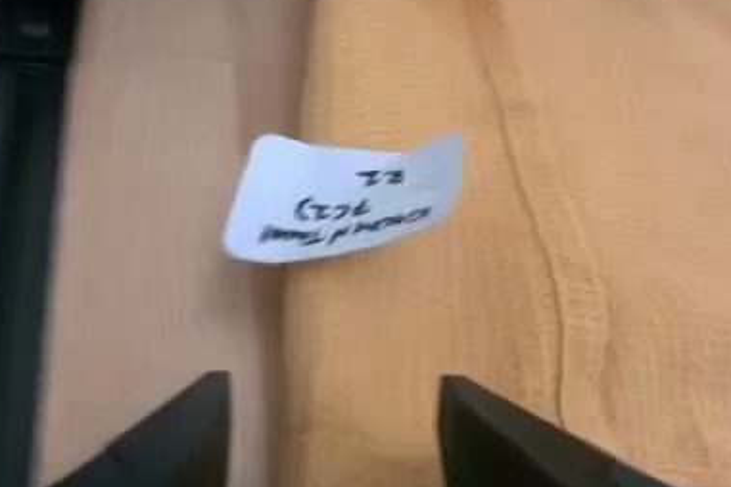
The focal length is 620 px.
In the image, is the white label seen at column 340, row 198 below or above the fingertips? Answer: above
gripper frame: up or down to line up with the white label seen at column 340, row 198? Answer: up
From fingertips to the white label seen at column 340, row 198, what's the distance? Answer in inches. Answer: approx. 2.0 inches
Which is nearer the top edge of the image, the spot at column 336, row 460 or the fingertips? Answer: the fingertips
